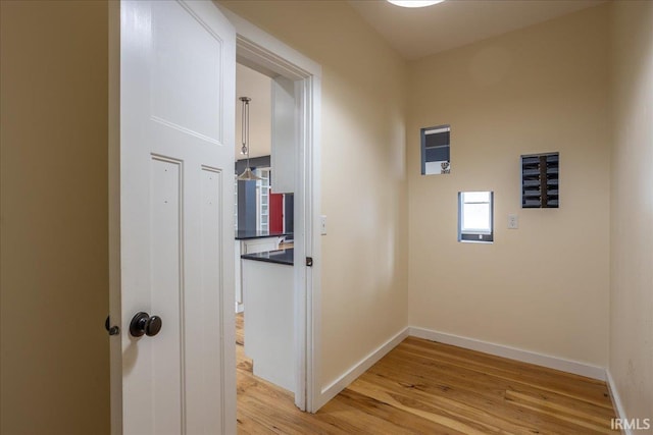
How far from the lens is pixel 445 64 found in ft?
9.73

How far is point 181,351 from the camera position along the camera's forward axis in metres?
1.09

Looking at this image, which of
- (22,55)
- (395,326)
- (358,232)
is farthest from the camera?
(395,326)

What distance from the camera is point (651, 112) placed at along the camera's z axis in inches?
51.6

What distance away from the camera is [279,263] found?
86.1 inches

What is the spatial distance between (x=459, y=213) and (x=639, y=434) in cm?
180

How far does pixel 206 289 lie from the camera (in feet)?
3.97

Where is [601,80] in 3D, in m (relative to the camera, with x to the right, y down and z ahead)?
(2.02, -1.00, 2.32)

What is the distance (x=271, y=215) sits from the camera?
795cm

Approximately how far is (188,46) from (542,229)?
2726 millimetres

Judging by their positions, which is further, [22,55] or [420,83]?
[420,83]

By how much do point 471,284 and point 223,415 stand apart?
91.9 inches

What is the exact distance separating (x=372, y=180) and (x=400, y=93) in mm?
1033

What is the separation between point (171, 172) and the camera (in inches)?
40.8

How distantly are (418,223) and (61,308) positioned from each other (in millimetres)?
2754

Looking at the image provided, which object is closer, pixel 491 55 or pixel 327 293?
pixel 327 293

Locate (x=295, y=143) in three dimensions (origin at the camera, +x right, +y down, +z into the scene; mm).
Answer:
(-197, -471, 2000)

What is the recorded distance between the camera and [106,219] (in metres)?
1.19

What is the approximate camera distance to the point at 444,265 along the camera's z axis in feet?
9.82

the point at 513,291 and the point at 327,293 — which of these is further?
the point at 513,291

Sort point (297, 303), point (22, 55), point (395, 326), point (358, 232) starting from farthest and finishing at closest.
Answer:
point (395, 326) → point (358, 232) → point (297, 303) → point (22, 55)

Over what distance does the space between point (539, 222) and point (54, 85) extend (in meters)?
3.06

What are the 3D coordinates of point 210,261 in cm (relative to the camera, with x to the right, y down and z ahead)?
(-45, 17, 123)
